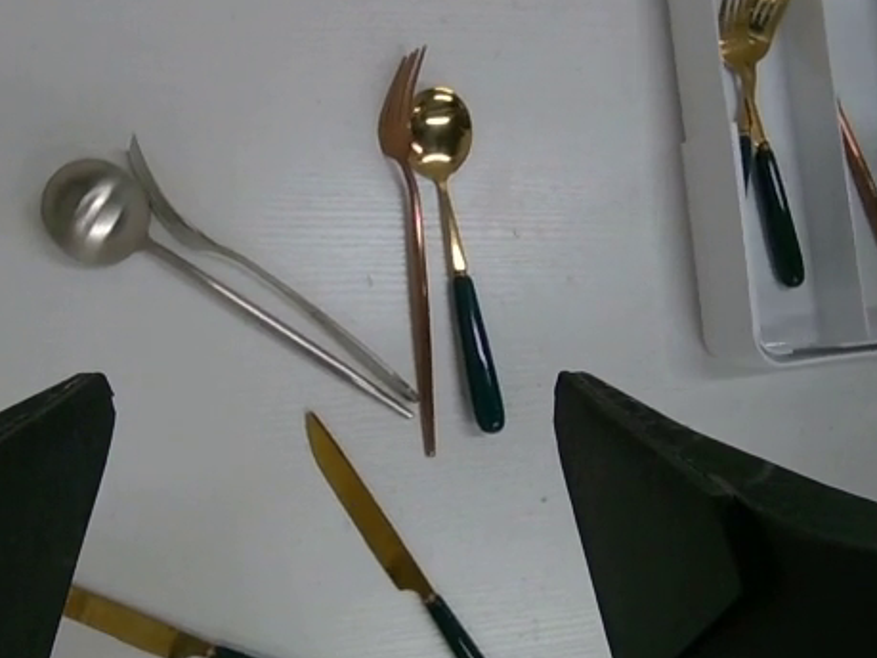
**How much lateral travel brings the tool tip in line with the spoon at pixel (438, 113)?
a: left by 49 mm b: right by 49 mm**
b

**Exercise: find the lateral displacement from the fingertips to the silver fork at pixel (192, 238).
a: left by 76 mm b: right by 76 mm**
a

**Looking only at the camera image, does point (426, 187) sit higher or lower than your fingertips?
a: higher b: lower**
a

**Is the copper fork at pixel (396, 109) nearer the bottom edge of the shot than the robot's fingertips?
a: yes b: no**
b

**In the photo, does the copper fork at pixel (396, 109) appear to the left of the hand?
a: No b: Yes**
a

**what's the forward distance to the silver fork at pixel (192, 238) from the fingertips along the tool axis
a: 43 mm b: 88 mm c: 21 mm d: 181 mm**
d

